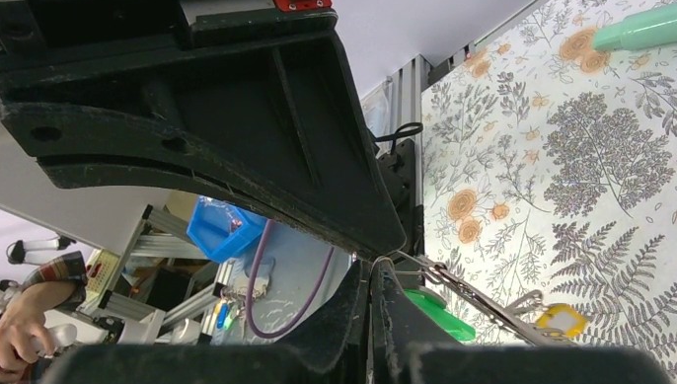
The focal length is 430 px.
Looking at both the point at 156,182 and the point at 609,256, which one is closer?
the point at 156,182

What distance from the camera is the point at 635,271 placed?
0.965ft

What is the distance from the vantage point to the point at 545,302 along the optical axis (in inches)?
13.27

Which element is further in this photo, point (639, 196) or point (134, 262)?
point (134, 262)

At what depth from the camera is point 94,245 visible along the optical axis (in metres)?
2.184

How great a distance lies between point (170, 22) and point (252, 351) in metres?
0.131

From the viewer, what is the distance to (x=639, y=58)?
1.271 feet

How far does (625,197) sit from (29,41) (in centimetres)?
38.1

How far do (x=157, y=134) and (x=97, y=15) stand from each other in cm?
3.7

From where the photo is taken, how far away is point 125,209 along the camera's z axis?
232.9cm

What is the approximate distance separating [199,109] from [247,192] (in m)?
0.030

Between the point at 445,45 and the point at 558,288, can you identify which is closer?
the point at 558,288

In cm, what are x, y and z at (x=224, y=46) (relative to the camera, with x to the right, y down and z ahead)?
(-3.4, -4.4, 13.6)

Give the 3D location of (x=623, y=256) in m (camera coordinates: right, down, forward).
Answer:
(0.219, 0.049, 0.307)

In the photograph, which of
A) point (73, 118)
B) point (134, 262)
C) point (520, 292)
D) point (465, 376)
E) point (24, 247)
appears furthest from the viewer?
point (134, 262)

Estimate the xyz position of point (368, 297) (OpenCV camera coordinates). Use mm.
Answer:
(8, 26, 105)

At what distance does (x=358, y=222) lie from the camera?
0.147 m

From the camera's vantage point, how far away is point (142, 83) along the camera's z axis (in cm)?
13.1

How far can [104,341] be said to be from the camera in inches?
38.11

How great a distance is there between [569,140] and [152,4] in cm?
39.1

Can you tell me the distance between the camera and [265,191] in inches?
5.46

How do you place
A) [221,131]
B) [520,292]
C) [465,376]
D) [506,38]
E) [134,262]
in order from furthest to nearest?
[134,262] → [506,38] → [520,292] → [221,131] → [465,376]

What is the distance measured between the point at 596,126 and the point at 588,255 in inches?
5.26
